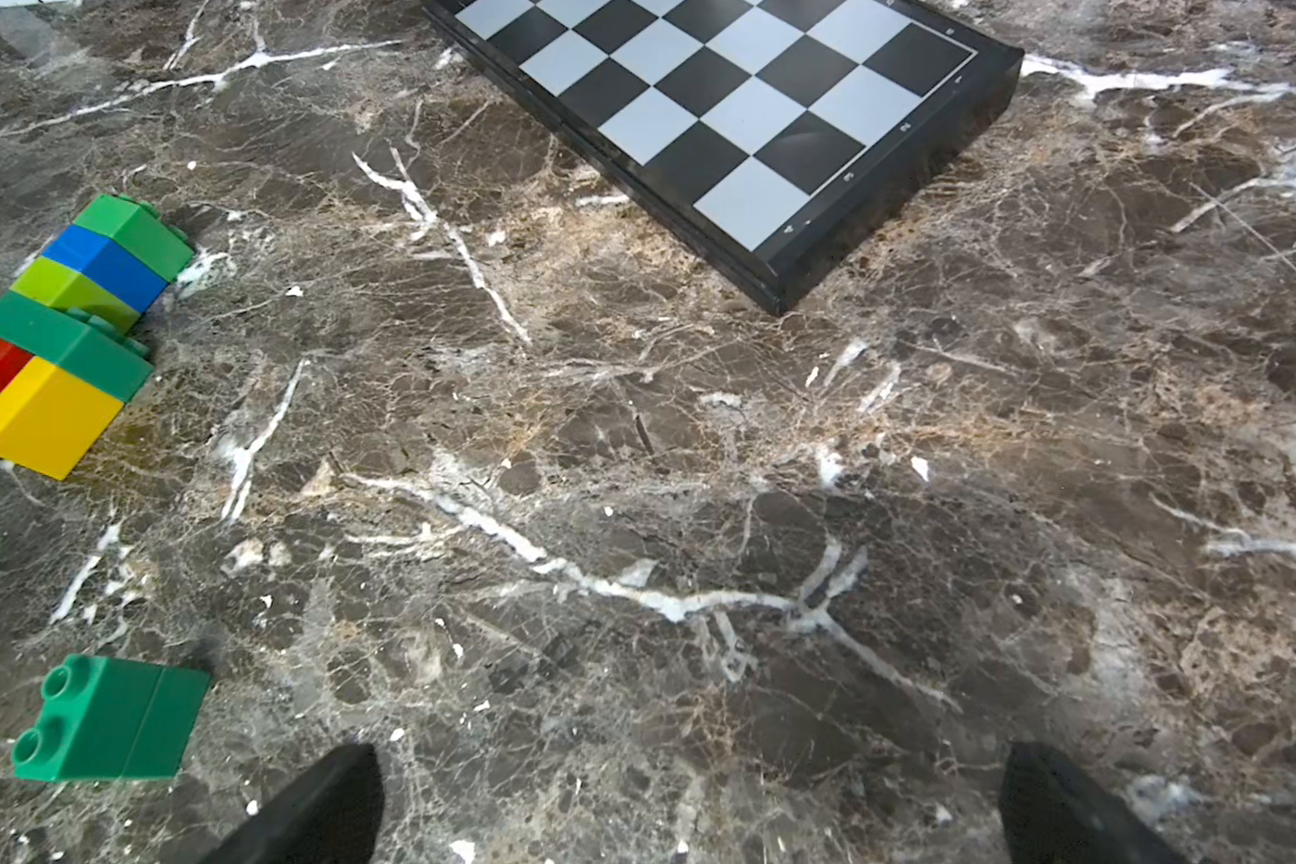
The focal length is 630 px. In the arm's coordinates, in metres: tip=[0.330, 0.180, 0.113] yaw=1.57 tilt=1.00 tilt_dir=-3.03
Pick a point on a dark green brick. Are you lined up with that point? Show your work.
Dark green brick: pixel (111, 722)
Where the gripper would land, going straight down: (746, 787)
Gap right in the image: about -0.190 m
Gap up in the image: about 0.014 m
Image right, in the arm's axes = (cos(yaw), sin(yaw)) = (cos(1.57), sin(1.57)) = (0.001, 1.000)
Image up, in the arm's axes = (-sin(yaw), cos(yaw)) = (-1.000, 0.001)
Move = gap right * image right + gap up * image up = -0.190 * (0.001, 1.000) + 0.014 * (-1.000, 0.001) = (-0.014, -0.190) m
New position = tip + move = (0.330, 0.180) + (-0.014, -0.190) = (0.316, -0.010) m
Distance to move = sqrt((-0.014)^2 + (-0.190)^2) = 0.191 m
Lined up (within 0.02 m)? 0.191 >= 0.02, so no
